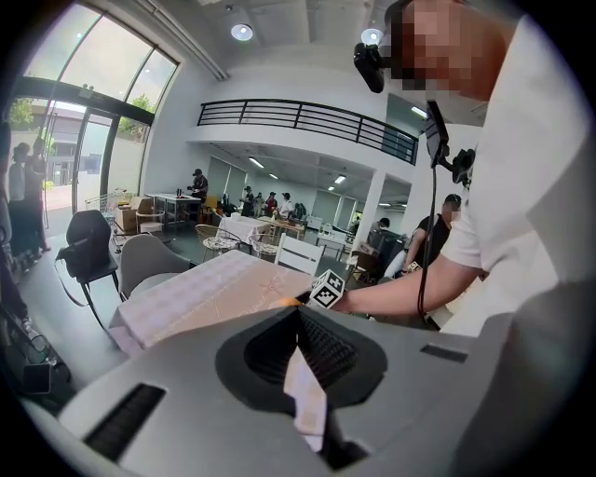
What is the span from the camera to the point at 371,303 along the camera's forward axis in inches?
13.48

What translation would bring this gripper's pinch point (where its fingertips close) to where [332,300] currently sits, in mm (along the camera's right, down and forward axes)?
(89, 119, 248)

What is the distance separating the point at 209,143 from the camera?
12.416 ft

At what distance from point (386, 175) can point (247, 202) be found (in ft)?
14.356

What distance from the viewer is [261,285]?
611 mm

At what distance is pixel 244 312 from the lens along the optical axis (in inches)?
17.05

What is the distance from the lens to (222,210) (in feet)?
16.614

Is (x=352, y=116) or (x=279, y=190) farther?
(x=279, y=190)

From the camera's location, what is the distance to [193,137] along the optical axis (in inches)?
116.41

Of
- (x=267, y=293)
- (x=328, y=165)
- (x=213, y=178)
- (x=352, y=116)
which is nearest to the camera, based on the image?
(x=267, y=293)

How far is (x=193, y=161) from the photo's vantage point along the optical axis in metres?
3.456

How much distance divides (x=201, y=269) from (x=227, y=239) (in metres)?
1.203

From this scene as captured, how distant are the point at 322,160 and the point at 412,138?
2.493 metres

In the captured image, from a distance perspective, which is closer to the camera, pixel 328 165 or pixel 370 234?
pixel 370 234

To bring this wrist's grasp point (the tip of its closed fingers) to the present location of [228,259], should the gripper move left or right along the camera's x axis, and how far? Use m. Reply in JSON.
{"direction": "left", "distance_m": 0.400}

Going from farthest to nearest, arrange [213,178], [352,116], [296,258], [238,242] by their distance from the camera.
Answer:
1. [213,178]
2. [352,116]
3. [238,242]
4. [296,258]

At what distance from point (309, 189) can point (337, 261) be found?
3.026m

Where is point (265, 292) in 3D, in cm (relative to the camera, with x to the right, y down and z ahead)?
(-13.6, 23.7, 57.5)

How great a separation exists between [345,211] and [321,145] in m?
2.914

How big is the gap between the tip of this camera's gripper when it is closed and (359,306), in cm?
33.0

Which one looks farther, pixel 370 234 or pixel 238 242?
pixel 370 234

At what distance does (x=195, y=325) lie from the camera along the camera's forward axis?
315 millimetres

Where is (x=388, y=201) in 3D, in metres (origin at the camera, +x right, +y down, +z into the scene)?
(3.532, -1.379, 4.789)

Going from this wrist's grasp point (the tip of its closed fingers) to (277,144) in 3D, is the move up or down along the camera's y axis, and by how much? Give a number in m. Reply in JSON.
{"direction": "up", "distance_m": 2.156}

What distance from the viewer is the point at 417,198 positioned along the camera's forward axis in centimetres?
246.2

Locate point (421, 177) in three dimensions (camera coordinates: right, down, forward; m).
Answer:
(2.750, -1.330, 2.374)

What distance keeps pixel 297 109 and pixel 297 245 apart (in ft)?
11.396
